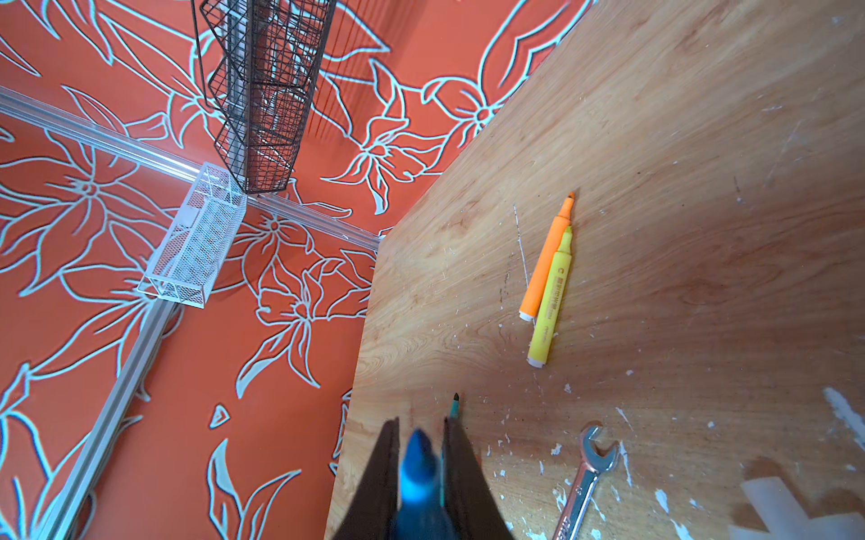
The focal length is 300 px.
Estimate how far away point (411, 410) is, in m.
0.45
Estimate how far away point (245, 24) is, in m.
0.43
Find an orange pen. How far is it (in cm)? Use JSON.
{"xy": [533, 297], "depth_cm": 29.0}
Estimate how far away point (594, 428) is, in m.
0.21
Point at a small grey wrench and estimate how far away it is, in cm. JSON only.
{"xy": [596, 464], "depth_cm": 20.6}
